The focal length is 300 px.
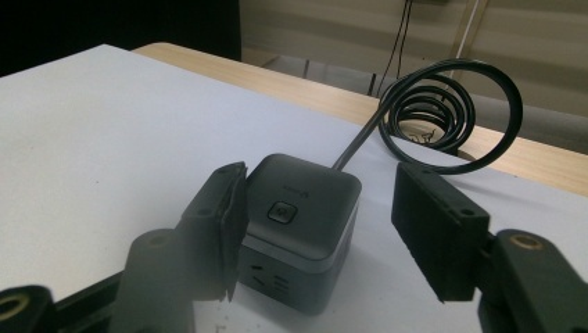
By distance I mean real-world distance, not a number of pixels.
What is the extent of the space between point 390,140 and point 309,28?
1.332m

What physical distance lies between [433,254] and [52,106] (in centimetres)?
41.9

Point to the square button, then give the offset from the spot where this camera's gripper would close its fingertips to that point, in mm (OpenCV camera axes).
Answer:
[282, 211], offset (-14, 15, 33)

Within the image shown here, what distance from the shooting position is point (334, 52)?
1440 millimetres

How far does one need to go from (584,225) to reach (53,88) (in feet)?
1.805

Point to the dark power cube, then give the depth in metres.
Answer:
(298,229), 0.138 metres

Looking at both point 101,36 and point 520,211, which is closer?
point 520,211

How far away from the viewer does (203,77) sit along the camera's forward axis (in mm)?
393

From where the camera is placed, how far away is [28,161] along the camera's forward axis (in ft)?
0.875

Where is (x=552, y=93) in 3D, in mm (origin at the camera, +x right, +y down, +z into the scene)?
(960, -269, 1109)

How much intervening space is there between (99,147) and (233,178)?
0.251 meters

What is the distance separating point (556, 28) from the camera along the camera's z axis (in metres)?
1.005

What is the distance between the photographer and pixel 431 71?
0.202m

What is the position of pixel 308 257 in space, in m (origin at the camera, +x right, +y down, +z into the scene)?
(0.007, 0.039, 0.130)

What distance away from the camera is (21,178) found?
250 millimetres

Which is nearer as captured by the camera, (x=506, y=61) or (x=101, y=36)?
(x=101, y=36)

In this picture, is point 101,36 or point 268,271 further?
point 101,36

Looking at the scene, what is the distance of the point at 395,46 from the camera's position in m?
1.290

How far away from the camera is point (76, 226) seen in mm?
211
